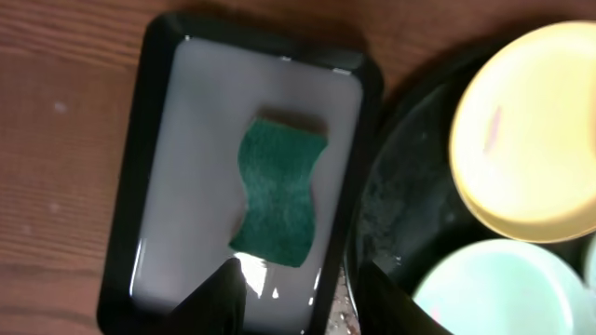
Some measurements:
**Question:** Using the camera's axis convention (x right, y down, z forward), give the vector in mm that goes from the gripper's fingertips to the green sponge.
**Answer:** (-16, -15, 153)

